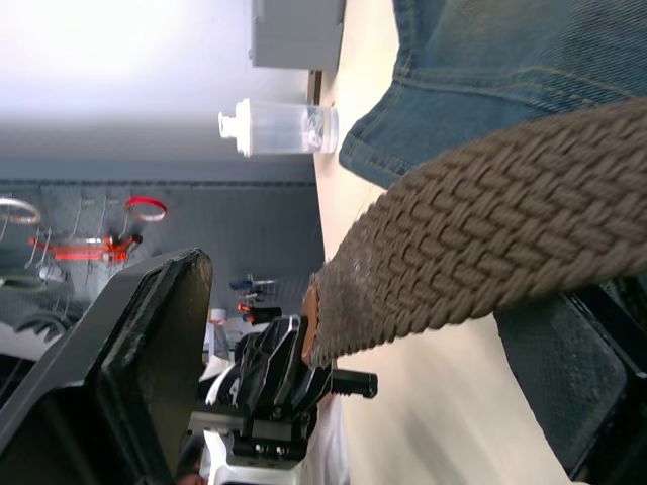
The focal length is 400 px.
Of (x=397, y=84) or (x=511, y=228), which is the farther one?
(x=397, y=84)

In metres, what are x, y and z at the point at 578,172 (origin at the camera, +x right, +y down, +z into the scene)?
(0.040, -0.010, 0.060)

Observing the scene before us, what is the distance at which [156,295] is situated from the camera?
0.068m

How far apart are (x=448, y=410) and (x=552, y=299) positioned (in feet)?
0.772

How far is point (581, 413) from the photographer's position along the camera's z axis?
0.063m

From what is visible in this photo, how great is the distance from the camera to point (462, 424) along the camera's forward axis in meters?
0.254

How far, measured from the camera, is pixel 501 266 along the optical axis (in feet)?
0.199

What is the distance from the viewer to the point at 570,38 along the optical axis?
15.2 centimetres

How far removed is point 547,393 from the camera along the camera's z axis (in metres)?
0.074

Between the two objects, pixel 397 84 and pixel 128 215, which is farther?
pixel 128 215

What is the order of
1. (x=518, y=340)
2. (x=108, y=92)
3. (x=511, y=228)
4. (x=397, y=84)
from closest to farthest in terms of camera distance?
(x=511, y=228), (x=518, y=340), (x=397, y=84), (x=108, y=92)

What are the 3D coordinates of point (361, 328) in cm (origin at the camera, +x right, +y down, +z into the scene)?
(0.9, 2.0, 8.4)

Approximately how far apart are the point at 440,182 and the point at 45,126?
1043mm

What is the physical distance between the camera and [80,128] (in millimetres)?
873

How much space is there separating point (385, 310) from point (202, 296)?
0.137 feet

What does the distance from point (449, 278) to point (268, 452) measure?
0.204 metres

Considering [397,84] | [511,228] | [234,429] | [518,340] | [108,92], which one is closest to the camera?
[511,228]

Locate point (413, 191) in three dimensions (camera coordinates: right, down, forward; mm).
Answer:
(17, -8, 74)

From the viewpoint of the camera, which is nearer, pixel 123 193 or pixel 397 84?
pixel 397 84

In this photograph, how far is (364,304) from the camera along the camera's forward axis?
0.275 ft

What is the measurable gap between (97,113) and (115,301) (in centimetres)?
94.7

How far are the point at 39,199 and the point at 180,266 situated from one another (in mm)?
1122

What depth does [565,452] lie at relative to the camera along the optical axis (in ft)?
0.222
